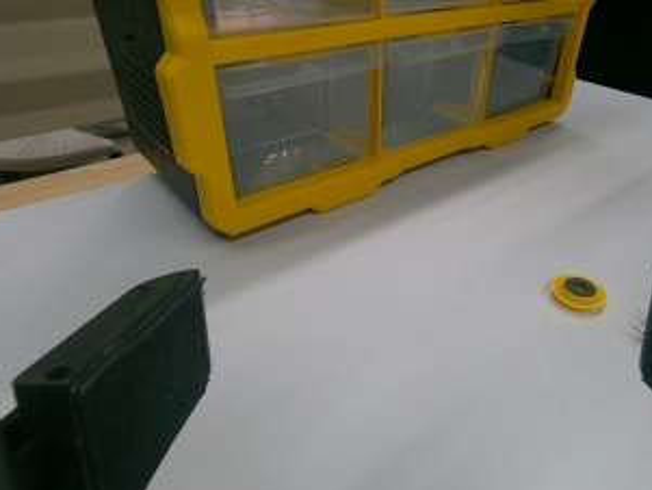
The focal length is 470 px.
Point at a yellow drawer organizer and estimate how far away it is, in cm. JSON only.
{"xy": [293, 98], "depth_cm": 29.4}
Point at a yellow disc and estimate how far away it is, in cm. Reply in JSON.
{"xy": [577, 291], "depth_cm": 26.5}
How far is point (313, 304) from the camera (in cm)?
25.9
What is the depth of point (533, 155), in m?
0.43
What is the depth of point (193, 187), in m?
0.29
